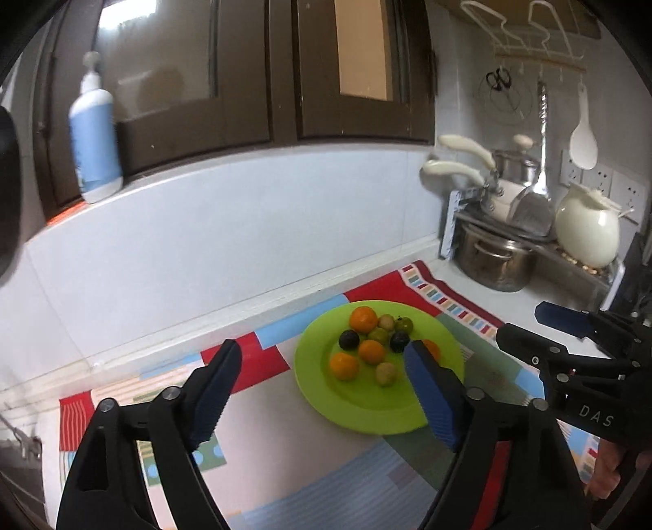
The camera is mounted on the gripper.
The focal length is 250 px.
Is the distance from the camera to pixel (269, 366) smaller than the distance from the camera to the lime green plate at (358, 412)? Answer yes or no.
no
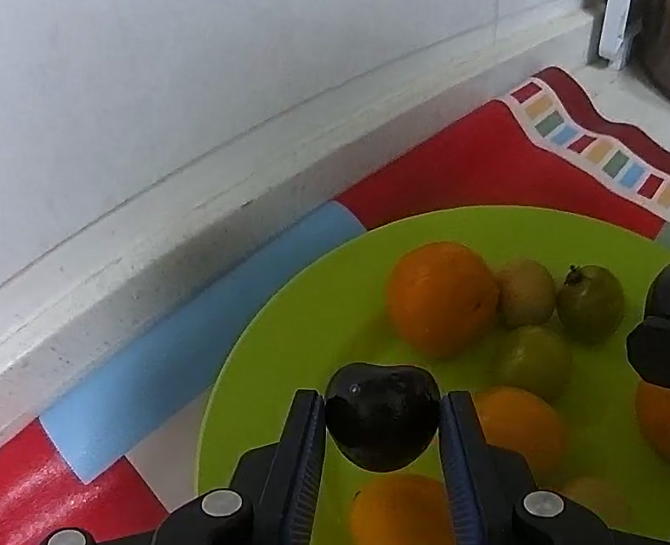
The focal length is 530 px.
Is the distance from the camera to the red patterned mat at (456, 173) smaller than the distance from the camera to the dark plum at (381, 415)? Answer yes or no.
no
